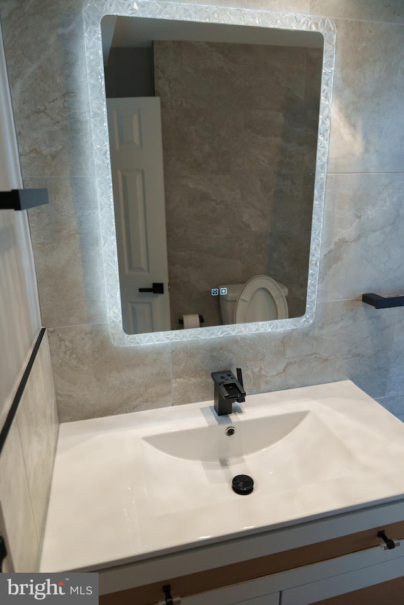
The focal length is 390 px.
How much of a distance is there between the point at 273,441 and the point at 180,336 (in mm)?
446

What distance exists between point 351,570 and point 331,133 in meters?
1.22

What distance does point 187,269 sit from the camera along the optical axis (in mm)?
1152

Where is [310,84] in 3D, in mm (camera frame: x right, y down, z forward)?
(317, -640, 1144)

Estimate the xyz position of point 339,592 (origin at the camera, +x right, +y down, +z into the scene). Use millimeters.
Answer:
(358, 757, 1019)

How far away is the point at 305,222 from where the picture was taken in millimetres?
1252

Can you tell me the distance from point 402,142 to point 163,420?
1.17 meters

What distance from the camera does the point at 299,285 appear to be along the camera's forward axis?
129cm

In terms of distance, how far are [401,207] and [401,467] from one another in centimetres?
82

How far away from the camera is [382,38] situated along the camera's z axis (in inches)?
45.5

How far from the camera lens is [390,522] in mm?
961

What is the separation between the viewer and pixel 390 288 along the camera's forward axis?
139 cm

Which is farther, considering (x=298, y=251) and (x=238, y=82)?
(x=298, y=251)

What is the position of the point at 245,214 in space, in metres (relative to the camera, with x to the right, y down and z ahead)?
(0.13, -0.26, 1.17)

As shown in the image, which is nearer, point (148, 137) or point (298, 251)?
point (148, 137)

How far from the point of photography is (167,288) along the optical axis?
1.15 meters

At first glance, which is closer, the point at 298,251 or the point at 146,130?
the point at 146,130

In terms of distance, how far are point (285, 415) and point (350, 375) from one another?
364mm

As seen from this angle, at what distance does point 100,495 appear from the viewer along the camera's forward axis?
3.04ft

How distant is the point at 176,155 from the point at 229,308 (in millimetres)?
478

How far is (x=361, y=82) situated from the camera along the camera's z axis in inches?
46.2
